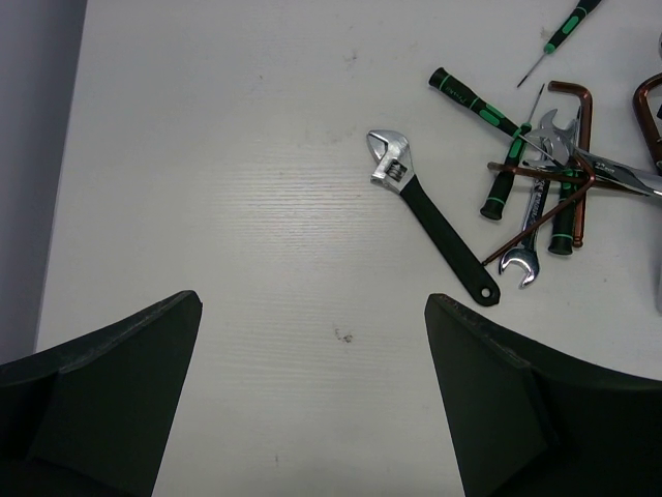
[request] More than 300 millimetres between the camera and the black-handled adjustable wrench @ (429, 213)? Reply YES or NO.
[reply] YES.
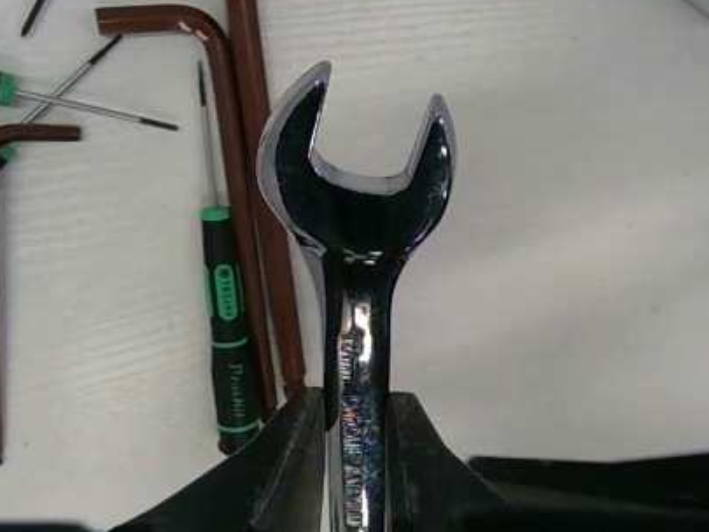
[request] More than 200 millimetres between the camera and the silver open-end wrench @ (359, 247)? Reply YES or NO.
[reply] NO.
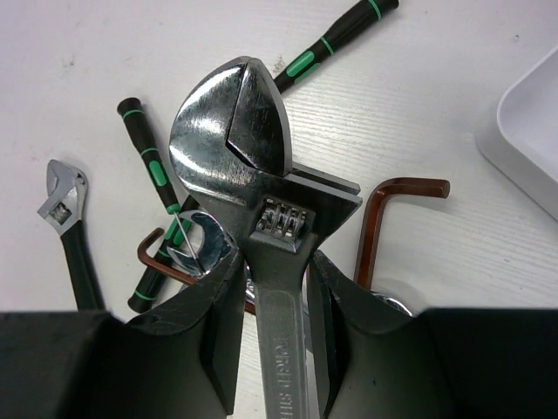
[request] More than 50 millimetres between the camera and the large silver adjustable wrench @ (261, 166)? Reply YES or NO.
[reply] YES.
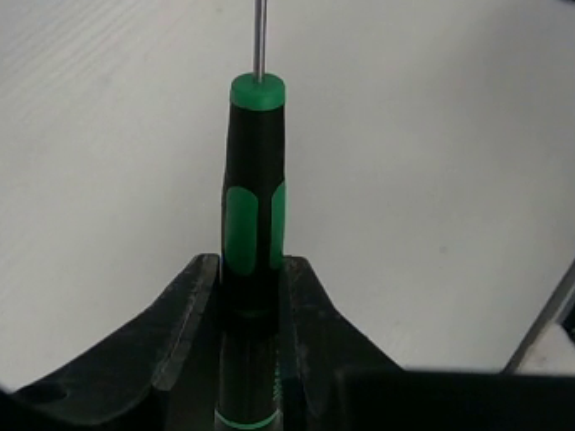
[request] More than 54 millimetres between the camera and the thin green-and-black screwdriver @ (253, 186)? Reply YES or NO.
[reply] YES.
